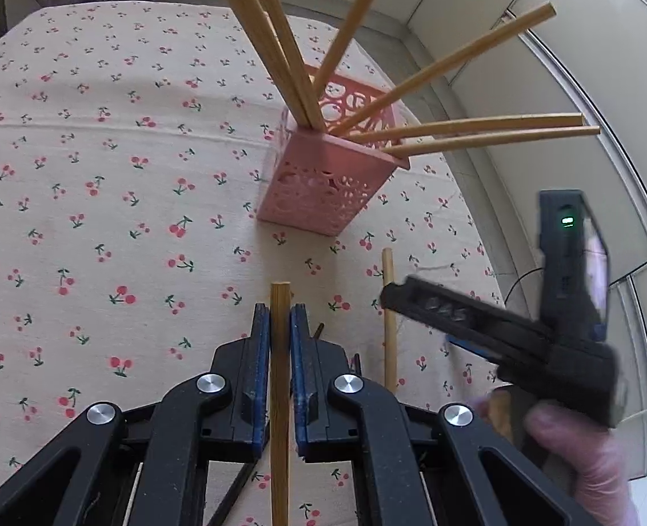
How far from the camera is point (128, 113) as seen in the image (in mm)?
251

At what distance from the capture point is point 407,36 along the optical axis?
3.685 feet

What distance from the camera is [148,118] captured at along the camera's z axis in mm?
258

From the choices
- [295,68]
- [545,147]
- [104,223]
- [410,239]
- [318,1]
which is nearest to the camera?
[295,68]

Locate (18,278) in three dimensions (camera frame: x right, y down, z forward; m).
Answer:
(-0.196, 0.016, 0.166)

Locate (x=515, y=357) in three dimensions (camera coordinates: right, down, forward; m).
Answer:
(0.090, 0.045, 0.144)

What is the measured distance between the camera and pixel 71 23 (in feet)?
0.863

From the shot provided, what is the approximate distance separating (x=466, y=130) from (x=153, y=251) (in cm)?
20.8

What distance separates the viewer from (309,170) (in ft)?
0.686

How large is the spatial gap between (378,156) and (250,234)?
113mm

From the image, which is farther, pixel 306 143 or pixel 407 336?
pixel 407 336

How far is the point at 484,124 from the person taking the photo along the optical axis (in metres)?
0.163

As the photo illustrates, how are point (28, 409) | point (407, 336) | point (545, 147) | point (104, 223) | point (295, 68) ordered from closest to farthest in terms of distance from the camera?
point (295, 68), point (28, 409), point (104, 223), point (407, 336), point (545, 147)

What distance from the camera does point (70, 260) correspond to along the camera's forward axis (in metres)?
0.188

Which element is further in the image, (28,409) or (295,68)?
(28,409)

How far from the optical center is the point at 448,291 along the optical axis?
0.584 feet

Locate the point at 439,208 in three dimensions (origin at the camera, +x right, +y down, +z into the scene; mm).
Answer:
(125, -55, 361)

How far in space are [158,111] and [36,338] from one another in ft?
0.701

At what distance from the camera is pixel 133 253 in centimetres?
21.1

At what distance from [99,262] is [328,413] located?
194mm

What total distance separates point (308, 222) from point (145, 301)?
132 mm

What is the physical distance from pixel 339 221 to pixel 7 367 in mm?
254

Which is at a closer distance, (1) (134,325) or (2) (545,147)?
(1) (134,325)
